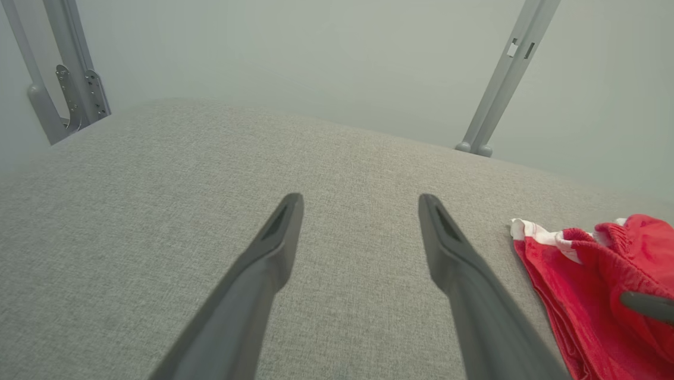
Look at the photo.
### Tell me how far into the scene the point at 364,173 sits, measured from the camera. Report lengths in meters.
0.310 m

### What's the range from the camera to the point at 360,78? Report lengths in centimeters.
66.0 cm

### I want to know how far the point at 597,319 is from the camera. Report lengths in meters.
0.187 m

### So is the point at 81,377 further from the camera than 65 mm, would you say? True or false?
True

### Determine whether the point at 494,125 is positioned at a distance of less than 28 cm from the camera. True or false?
False

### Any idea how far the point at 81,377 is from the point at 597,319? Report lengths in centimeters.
31.3 cm

